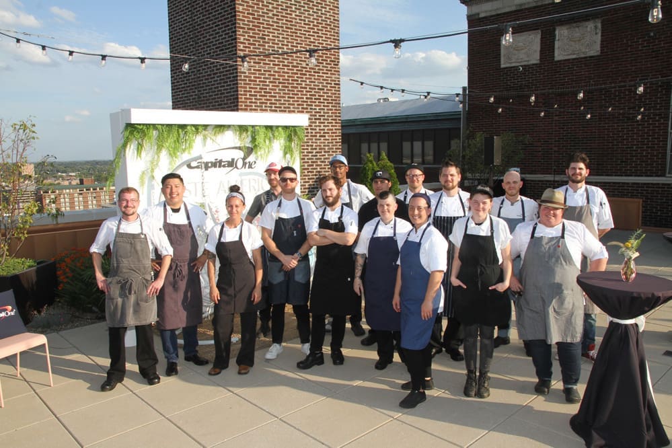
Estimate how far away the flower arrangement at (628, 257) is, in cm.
366.3
